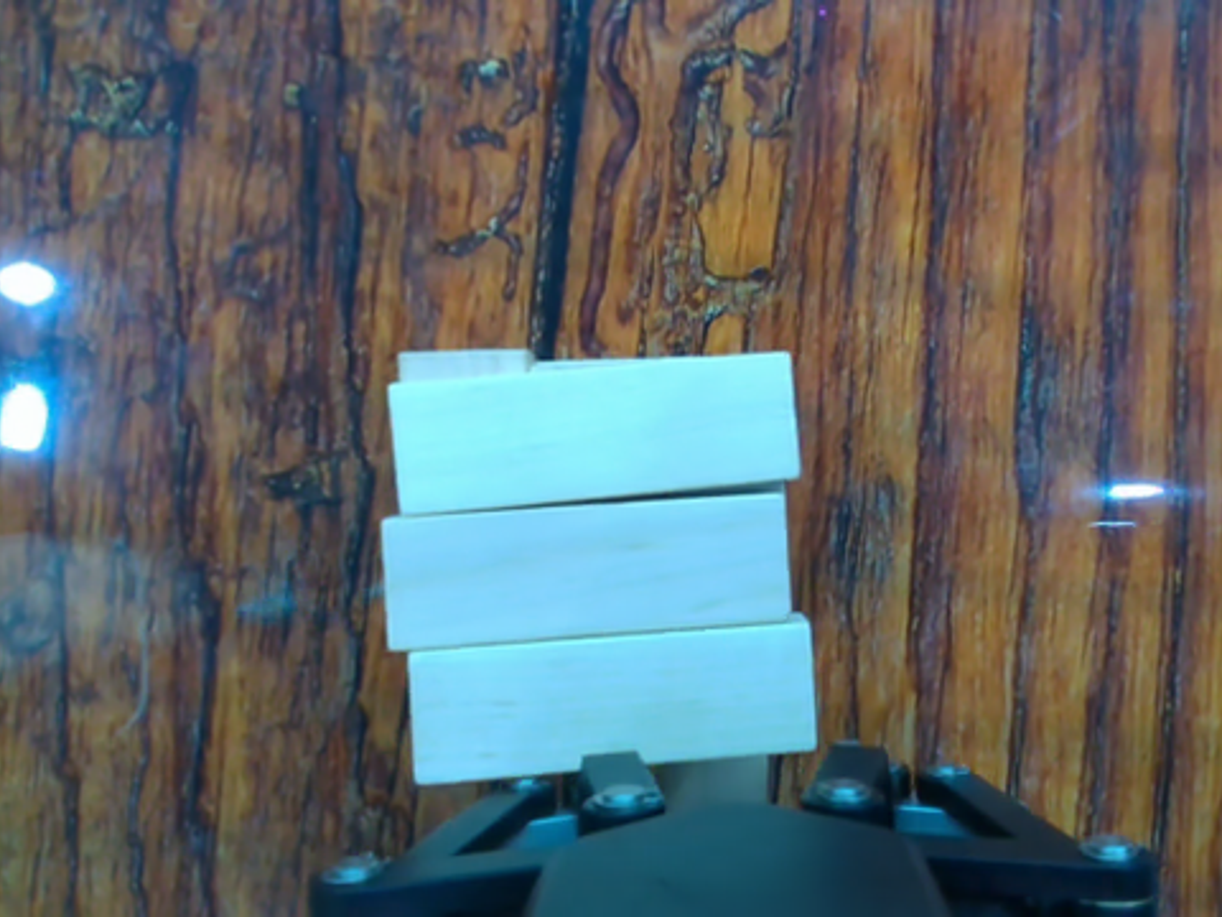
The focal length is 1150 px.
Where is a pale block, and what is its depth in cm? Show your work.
Pixel: (681, 696)
Edges: (413, 718), (813, 683)
Apparent size = √((813 - 413)² + (718 - 683)²) = 402 px
Physical size ≈ 7.5 cm
Distance from the camera = focal length × physical size / apparent size = 1150 × 7.5 / 402 = 21.5 cm
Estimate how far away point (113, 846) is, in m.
0.293
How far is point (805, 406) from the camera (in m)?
0.307
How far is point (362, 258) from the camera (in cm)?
29.8
